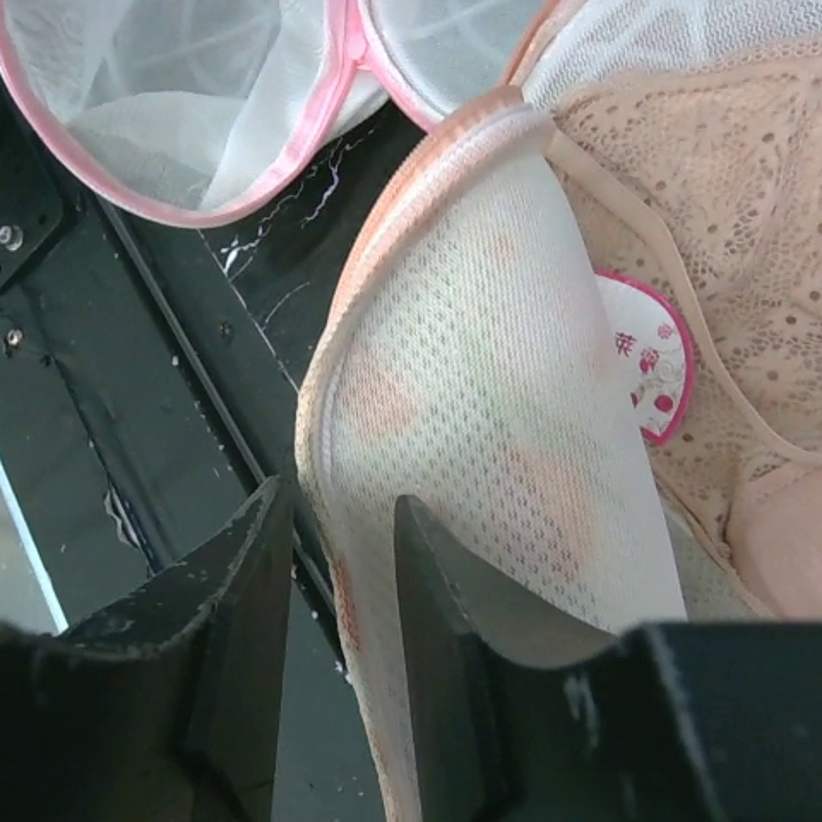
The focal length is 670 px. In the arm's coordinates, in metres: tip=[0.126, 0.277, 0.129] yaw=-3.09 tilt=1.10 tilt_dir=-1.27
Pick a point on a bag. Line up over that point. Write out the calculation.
Bag: at (187, 110)
Spot straight below the gripper: (336, 505)
Gap right in the image ~ -0.098 m
Gap up in the image ~ 0.164 m
Image right, in the arm's axes = (cos(yaw), sin(yaw)) = (cos(-3.09), sin(-3.09)) = (-0.999, -0.052)
Image up, in the arm's axes = (-sin(yaw), cos(yaw)) = (0.052, -0.999)
Move = gap right * image right + gap up * image up = -0.098 * (-0.999, -0.052) + 0.164 * (0.052, -0.999) = (0.106, -0.159) m
New position = tip + move = (0.126, 0.277) + (0.106, -0.159) = (0.232, 0.118) m
Length of the move = sqrt(0.106**2 + (-0.159)**2) = 0.191 m
Lined up before moving (within 0.02 m)? 0.191 >= 0.02, so no
